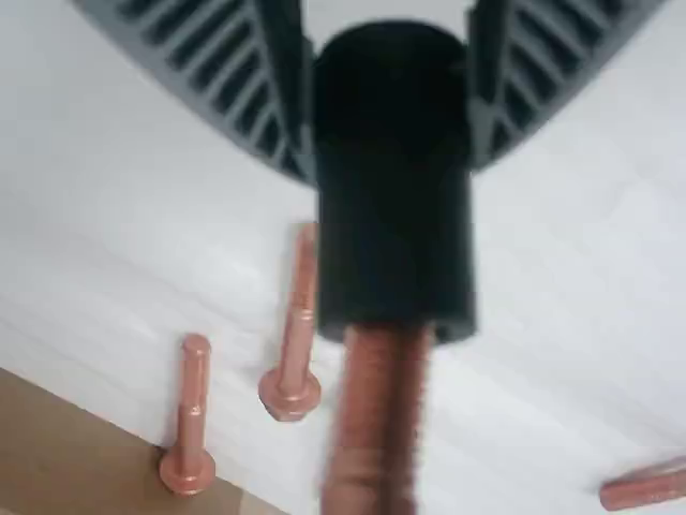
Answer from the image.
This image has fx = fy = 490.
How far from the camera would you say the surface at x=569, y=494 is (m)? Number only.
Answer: 0.20
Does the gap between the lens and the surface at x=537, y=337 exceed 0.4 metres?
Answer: No.
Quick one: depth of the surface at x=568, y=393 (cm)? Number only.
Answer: 20
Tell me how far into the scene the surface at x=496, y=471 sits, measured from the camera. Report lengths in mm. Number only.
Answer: 204
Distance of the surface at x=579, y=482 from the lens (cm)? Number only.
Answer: 20
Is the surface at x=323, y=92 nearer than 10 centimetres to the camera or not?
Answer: Yes.
